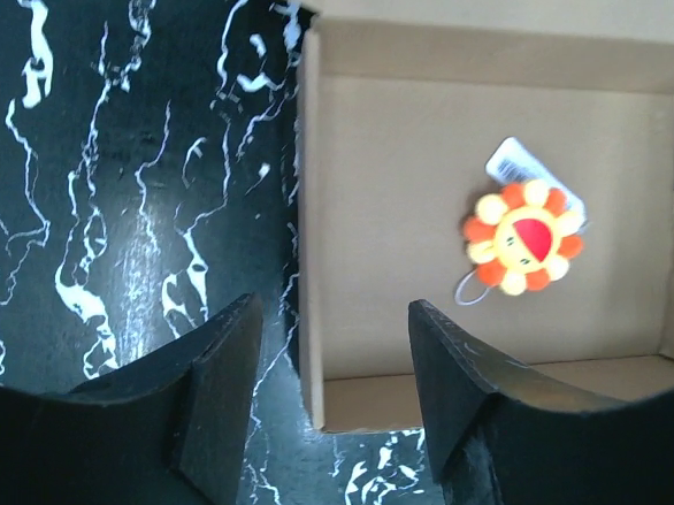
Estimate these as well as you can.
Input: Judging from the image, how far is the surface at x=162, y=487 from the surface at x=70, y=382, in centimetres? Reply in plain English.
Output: Between the surface at x=162, y=487 and the surface at x=70, y=382, the distance is 21.4 centimetres.
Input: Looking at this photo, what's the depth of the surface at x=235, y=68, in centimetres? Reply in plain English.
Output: The camera sees the surface at x=235, y=68 at a depth of 24.3 centimetres.
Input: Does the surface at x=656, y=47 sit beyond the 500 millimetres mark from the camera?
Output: No
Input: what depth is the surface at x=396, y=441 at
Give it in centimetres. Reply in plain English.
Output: The depth of the surface at x=396, y=441 is 28.4 centimetres.
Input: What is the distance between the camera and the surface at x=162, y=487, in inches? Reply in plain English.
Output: The surface at x=162, y=487 is at a depth of 2.8 inches.
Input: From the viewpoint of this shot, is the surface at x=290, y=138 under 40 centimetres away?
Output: Yes
